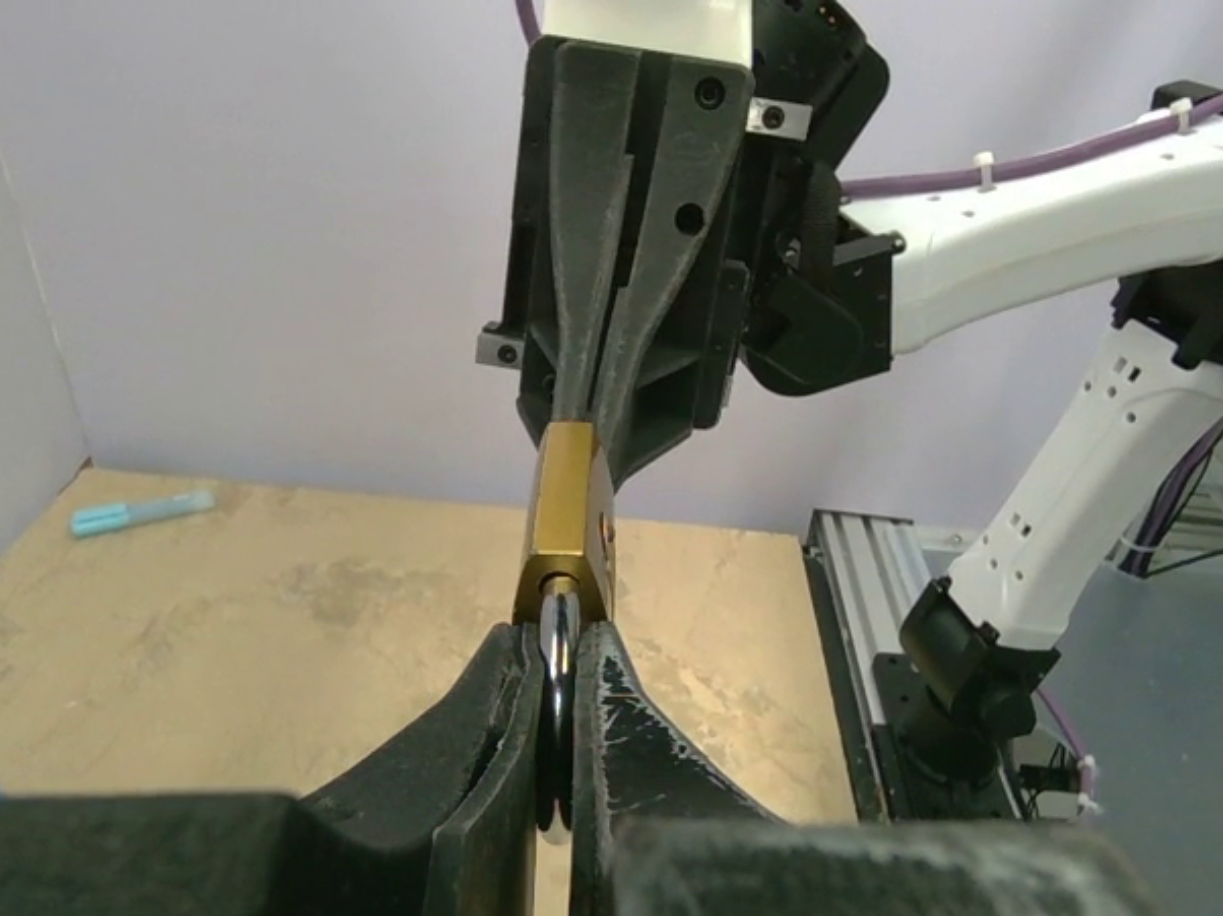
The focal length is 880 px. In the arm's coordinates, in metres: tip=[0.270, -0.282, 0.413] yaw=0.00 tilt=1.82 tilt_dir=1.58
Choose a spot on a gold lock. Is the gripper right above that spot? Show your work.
Gold lock: pixel (567, 537)
Spot straight below the gripper: (562, 643)
Gap right in the image: about 0.001 m
Gap up in the image: about 0.005 m
Image right, in the arm's axes = (cos(yaw), sin(yaw)) = (cos(0.00), sin(0.00)) = (1.000, 0.000)
Image up, in the arm's axes = (-sin(yaw), cos(yaw)) = (0.000, 1.000)
Move = gap right * image right + gap up * image up = 0.001 * (1.000, 0.000) + 0.005 * (0.000, 1.000) = (0.001, 0.005) m
New position = tip + move = (0.270, -0.282) + (0.001, 0.005) = (0.271, -0.277) m
Distance to move = sqrt(0.001^2 + 0.005^2) = 0.005 m
Lined up (within 0.02 m)? 0.005 < 0.02, so yes
